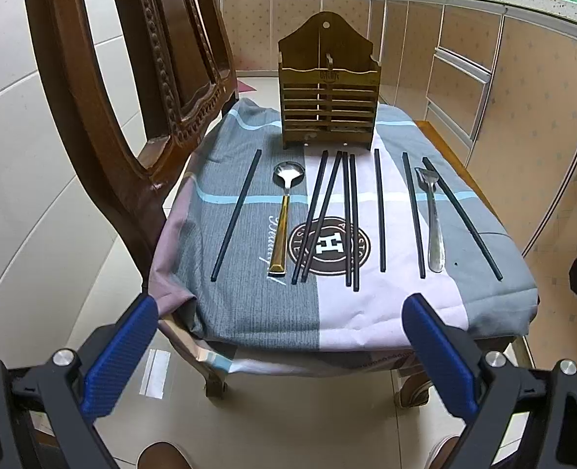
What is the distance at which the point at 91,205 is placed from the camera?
708 millimetres

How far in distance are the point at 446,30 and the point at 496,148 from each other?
0.54 m

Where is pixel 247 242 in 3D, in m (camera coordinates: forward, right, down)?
(0.300, -0.041, 0.008)

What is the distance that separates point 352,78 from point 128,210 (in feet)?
1.04

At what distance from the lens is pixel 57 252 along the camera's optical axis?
571 mm

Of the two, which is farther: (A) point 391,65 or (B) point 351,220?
(A) point 391,65

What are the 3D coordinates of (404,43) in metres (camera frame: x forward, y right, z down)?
(1.250, 0.616, -0.976)

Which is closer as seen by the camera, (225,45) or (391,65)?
(225,45)

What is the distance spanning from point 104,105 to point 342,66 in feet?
1.14

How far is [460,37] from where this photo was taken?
29.93 inches

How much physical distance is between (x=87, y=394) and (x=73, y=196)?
76.3 centimetres

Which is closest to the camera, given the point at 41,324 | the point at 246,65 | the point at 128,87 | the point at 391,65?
the point at 41,324

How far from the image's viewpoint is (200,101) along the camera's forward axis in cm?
33.7

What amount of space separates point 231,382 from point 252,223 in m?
0.44

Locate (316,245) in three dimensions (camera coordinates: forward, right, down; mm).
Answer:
(295, 27, 11)

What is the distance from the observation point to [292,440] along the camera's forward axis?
50.0cm

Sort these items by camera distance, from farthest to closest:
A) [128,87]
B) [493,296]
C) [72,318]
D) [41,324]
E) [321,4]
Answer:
[321,4] > [128,87] > [72,318] > [41,324] > [493,296]

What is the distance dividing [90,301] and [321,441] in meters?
0.69

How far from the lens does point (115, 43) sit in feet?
2.22

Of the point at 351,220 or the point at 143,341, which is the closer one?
the point at 143,341

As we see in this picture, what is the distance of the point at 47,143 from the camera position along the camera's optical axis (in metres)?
0.50

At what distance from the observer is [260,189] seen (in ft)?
1.20

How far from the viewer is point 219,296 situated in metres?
0.25
